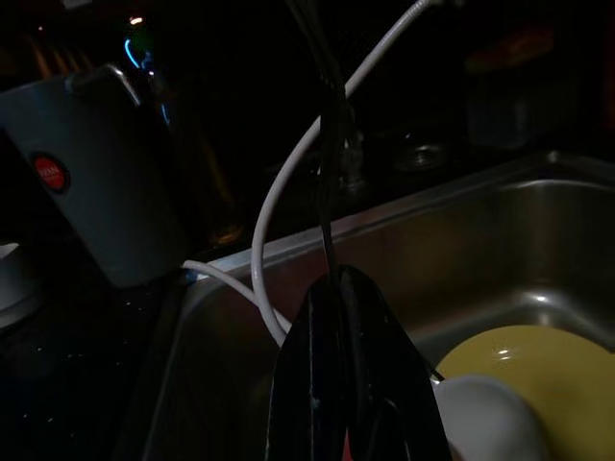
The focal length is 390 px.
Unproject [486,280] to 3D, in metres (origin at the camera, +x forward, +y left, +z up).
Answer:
(0.516, -0.243, -0.074)

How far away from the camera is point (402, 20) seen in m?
0.372

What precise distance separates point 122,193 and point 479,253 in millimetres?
441

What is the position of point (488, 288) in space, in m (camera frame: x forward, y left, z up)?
(0.521, -0.248, -0.085)

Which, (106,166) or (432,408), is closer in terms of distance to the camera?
(432,408)

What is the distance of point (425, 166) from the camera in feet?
1.718

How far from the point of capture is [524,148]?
513mm

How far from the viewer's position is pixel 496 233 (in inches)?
19.38

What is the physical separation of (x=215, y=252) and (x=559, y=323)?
1.479 feet

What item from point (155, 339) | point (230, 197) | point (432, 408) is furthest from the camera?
point (230, 197)

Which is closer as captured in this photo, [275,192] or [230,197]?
[275,192]

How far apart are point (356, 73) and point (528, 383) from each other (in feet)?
1.179

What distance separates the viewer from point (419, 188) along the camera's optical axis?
49.6cm

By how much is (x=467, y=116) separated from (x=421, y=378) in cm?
55.1

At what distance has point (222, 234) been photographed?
0.515 meters

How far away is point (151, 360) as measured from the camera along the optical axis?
0.335 metres

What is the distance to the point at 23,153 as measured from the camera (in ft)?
1.315

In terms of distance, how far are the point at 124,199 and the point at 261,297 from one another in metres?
0.227

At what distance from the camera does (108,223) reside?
0.439 meters

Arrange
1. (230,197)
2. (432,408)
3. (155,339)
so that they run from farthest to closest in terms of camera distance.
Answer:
1. (230,197)
2. (155,339)
3. (432,408)

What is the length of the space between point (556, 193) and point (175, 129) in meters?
0.464

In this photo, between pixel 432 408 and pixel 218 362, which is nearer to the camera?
pixel 432 408

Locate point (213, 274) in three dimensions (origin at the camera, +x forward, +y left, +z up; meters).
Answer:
(0.469, 0.111, -0.058)
